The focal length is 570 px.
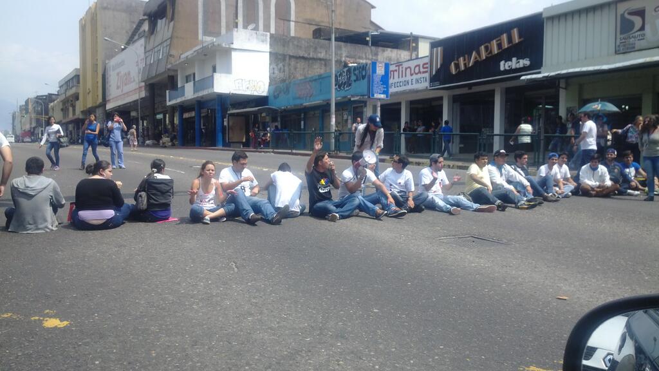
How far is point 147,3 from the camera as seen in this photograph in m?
55.0

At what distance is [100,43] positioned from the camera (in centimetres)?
7175

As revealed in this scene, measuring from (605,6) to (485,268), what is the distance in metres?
16.3

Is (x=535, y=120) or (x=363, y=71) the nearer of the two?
(x=535, y=120)

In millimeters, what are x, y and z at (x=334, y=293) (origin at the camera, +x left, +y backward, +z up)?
(-50, -5250, -987)

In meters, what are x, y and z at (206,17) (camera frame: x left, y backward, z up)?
(10.68, -49.94, 14.61)

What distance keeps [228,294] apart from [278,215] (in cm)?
354

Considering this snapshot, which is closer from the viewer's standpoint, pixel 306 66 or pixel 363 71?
pixel 363 71

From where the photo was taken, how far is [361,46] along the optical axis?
1737 inches

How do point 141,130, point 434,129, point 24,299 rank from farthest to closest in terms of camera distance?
point 141,130 → point 434,129 → point 24,299

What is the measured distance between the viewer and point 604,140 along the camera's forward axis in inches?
619

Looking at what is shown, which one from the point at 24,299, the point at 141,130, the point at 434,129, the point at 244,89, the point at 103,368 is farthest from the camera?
the point at 141,130

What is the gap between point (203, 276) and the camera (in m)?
5.78

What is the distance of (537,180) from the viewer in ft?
40.8

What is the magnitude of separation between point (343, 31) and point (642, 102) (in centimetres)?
3381

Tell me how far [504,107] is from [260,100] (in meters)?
22.9

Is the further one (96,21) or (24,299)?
(96,21)

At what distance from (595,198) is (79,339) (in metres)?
11.6

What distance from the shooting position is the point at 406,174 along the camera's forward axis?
1018 cm

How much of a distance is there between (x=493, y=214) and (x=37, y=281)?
7.46m

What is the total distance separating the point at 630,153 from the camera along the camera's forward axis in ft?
43.8

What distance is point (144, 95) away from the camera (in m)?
57.8

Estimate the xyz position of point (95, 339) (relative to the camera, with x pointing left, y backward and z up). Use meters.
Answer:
(1.65, -4.04, -1.09)
